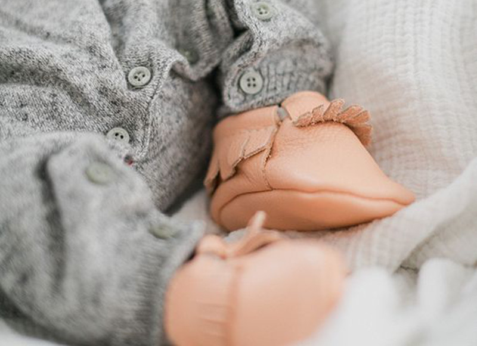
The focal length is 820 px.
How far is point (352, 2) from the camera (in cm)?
50.7
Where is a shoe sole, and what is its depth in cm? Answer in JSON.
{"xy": [305, 209], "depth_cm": 41.5}
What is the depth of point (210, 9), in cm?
48.6
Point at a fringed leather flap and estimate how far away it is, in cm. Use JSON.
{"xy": [327, 112], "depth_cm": 43.8}
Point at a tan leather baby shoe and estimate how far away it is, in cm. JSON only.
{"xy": [299, 167], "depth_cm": 42.1}
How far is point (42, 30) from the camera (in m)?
0.464
